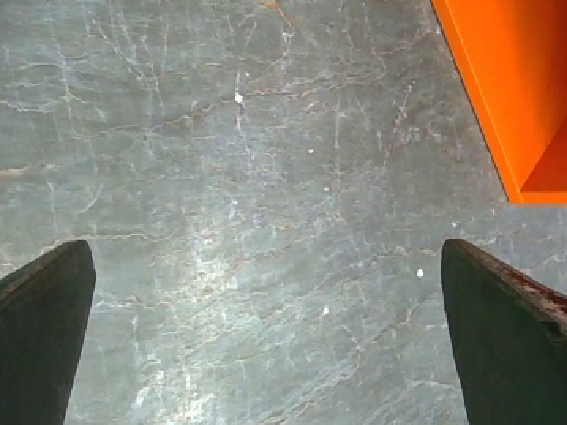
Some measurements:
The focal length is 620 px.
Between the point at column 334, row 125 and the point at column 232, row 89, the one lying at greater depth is the point at column 334, row 125.
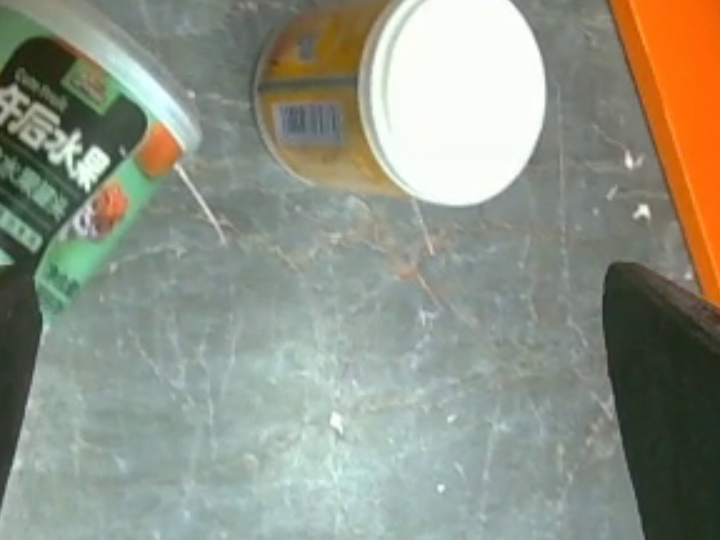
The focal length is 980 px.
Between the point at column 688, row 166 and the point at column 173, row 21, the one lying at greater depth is the point at column 688, row 166.
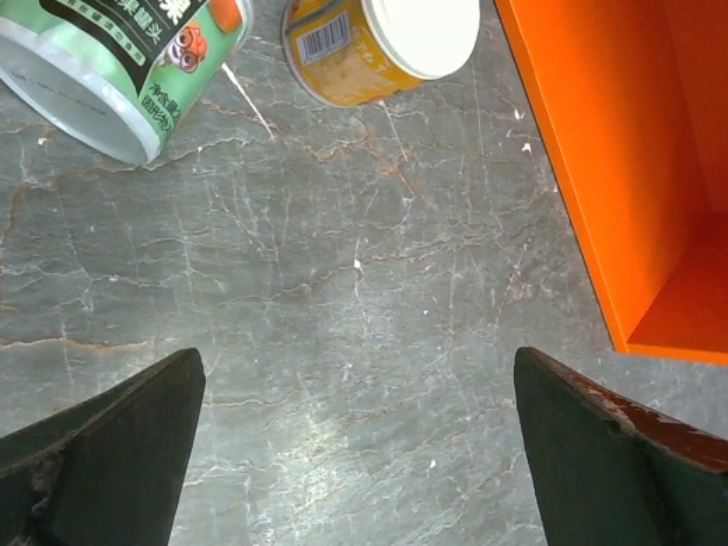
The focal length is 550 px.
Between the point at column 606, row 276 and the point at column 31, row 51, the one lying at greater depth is the point at column 606, row 276.
